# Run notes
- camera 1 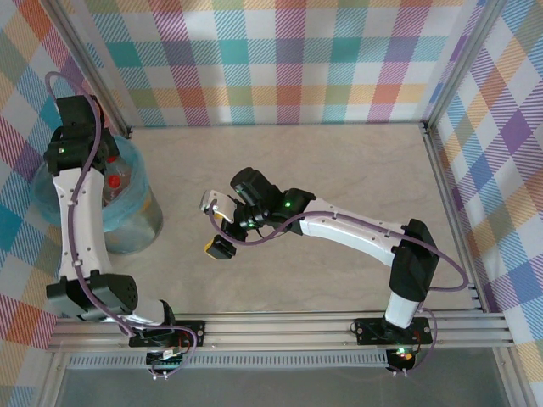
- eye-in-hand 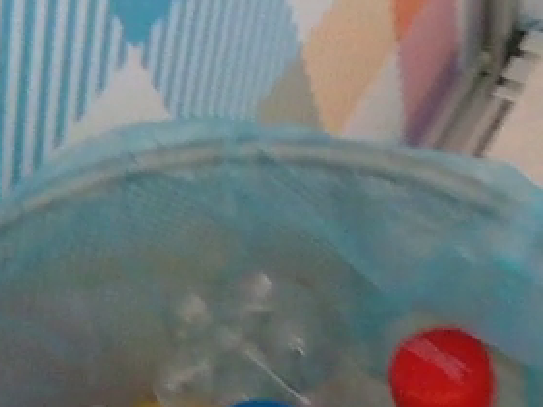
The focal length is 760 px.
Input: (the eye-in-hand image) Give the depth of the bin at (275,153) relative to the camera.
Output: Roughly 8.2 inches
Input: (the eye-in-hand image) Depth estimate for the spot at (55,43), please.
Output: Roughly 10.1 inches
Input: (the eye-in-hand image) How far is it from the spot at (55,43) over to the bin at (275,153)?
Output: Roughly 3.7 inches
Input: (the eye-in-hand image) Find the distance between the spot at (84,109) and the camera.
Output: Roughly 10.9 inches
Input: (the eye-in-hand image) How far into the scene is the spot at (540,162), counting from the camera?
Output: Roughly 20.2 inches
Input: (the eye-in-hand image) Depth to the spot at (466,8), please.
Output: Roughly 22.4 inches
